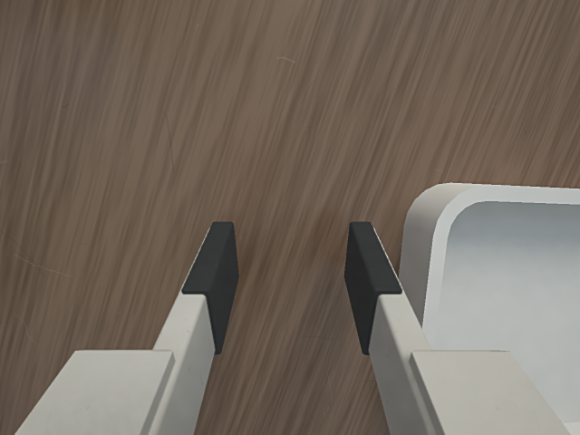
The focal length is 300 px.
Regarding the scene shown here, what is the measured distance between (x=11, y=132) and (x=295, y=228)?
89 millimetres

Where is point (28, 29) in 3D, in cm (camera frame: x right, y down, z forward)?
(-7.3, -5.2, 8.5)

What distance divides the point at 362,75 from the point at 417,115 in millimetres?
23

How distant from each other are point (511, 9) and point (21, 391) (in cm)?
20.7

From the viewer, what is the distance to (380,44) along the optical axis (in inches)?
3.87

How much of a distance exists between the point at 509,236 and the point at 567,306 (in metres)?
0.041

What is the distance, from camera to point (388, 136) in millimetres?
103

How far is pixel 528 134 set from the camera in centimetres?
11.0

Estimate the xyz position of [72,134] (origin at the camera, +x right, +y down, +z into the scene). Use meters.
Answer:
(-0.065, -0.025, 0.090)

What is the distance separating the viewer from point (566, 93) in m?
0.110

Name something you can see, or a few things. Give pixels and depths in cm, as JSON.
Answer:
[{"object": "tray", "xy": [500, 279], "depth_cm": 11.4}]

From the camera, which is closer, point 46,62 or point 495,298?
point 46,62

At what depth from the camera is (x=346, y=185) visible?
10.4 centimetres

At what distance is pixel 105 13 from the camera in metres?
0.087

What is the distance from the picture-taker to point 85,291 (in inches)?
3.84

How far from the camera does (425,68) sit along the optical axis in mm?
101
